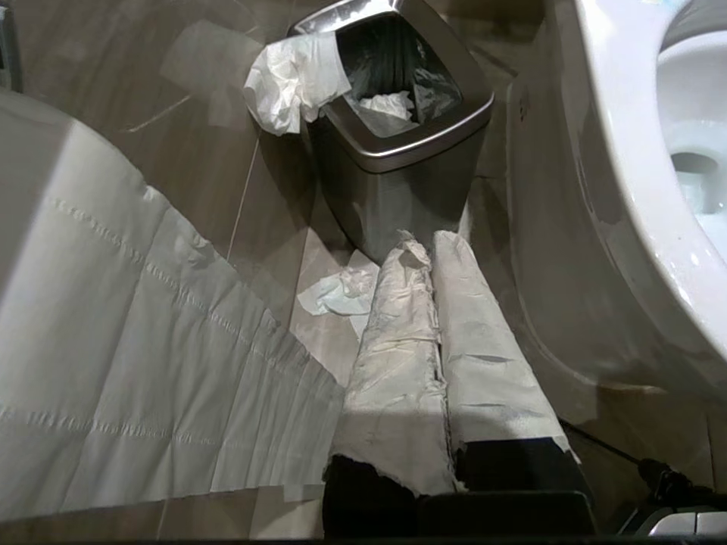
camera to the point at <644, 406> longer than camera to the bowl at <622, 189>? yep
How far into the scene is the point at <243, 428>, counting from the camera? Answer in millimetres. 275 mm
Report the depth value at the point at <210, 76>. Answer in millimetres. 412 mm
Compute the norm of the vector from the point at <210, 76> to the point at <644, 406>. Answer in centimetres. 68.0 cm
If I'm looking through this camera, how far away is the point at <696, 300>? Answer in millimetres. 305 mm
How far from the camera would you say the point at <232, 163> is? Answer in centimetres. 48.0 cm
